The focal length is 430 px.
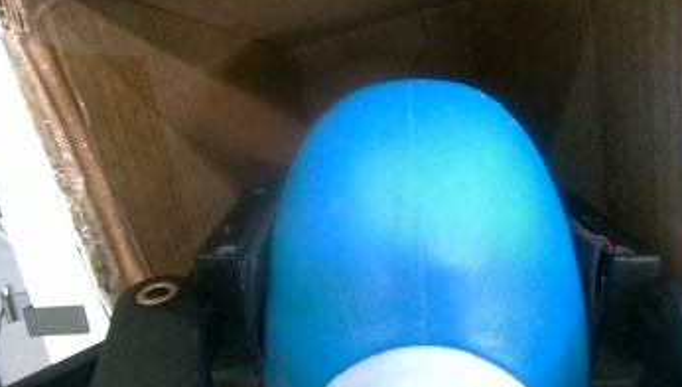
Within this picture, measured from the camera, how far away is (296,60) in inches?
8.39

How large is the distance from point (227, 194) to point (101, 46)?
0.050 meters

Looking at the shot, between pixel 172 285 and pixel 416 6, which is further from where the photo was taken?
pixel 416 6

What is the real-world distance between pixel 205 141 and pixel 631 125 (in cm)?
9.6

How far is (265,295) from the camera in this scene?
0.077 m

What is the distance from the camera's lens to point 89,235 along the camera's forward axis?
2.90 inches

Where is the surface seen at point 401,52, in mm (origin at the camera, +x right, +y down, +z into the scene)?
(30, -69, 206)

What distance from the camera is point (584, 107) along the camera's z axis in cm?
9.3

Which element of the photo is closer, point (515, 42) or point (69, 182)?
point (69, 182)

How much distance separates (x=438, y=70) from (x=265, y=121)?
9.5 centimetres

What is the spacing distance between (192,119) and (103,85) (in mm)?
30

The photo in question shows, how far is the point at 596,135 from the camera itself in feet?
0.294

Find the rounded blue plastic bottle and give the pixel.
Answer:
[418, 249]

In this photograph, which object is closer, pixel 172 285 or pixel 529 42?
pixel 172 285

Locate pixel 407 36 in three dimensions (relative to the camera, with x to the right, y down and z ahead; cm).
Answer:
(3.2, -7.6, 20.3)

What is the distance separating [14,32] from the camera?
6.5cm

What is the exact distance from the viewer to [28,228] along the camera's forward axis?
0.948ft

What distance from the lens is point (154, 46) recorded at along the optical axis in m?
0.097
